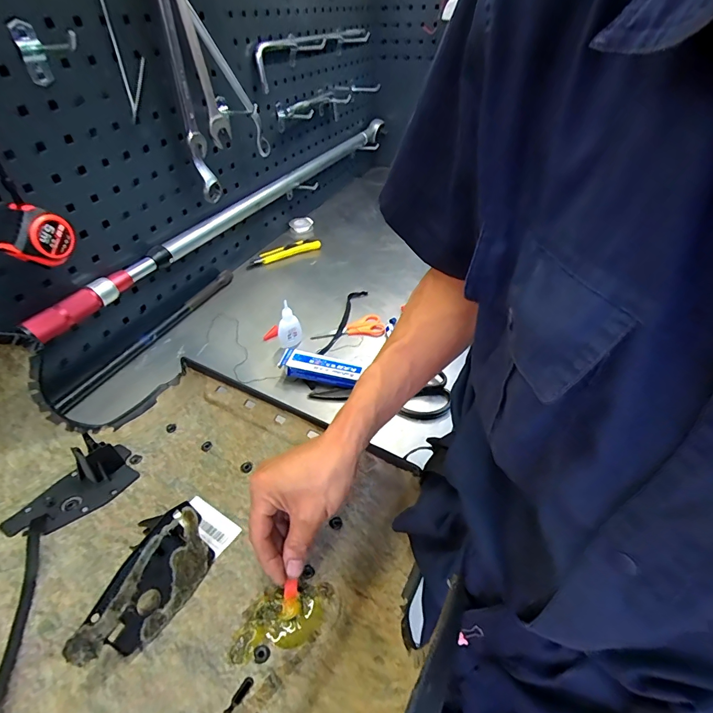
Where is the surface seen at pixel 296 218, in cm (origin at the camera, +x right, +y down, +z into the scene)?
(-15.9, -36.4, 104.0)

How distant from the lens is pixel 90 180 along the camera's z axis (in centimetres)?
53.4

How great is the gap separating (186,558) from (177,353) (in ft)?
1.252

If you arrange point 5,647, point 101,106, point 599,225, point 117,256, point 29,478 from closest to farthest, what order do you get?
1. point 599,225
2. point 5,647
3. point 29,478
4. point 101,106
5. point 117,256

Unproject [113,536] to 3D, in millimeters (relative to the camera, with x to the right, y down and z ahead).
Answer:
(-237, 176, 386)

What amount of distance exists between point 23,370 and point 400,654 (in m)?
0.482

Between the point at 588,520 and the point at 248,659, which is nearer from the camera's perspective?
the point at 588,520

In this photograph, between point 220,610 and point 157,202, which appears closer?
point 220,610

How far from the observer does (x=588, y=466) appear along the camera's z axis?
0.204 metres

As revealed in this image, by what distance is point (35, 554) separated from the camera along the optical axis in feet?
1.197

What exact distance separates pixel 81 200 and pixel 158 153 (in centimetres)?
16.7

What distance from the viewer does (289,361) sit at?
0.588m

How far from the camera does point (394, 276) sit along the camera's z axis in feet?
2.696

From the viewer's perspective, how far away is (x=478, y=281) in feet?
0.880

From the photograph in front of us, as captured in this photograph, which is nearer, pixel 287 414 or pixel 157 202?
pixel 287 414

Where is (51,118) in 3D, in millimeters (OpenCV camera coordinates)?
(-363, -282, 468)

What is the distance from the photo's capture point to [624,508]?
0.194 metres

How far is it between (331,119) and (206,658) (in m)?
1.159

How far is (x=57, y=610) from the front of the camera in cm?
32.7

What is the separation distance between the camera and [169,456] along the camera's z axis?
1.521ft

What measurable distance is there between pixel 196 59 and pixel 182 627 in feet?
2.285

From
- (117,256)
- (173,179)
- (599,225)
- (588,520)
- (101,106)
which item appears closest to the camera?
(599,225)

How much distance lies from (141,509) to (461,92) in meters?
0.471
